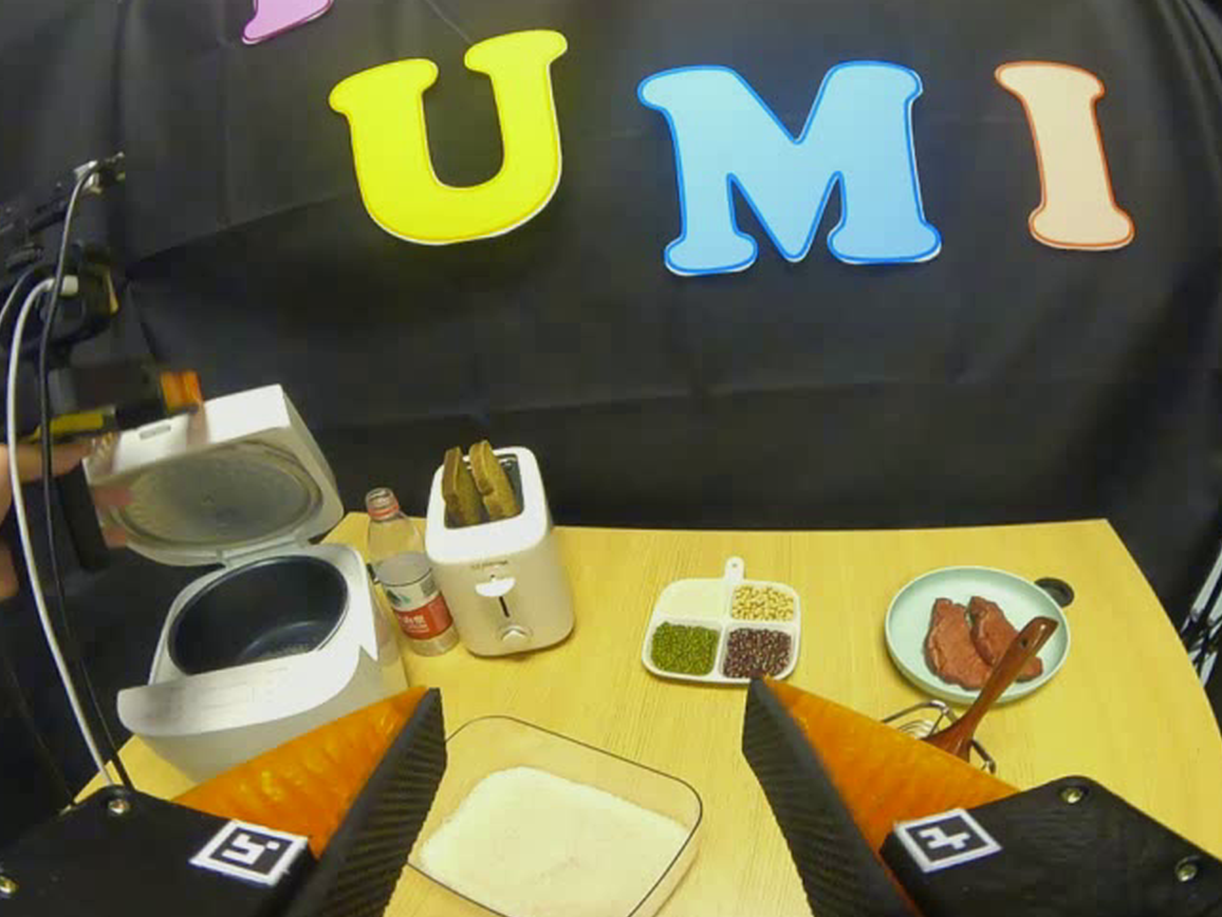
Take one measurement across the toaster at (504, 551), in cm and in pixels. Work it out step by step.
True size ~ 11.6 cm
Edge pixels: (435, 569), (557, 539)
Size in pixels = sqrt((557 - 435)**2 + (569 - 539)**2) = 126 px
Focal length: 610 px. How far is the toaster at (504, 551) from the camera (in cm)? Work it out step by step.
Distance = focal length * true size / size in pixels = 610 * 11.6 / 126 = 56.2 cm
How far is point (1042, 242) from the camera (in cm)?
55.3
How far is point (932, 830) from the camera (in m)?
0.064
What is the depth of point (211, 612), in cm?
51.1
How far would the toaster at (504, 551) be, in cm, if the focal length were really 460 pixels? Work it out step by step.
Distance = focal length * true size / size in pixels = 460 * 11.6 / 126 = 42.3 cm
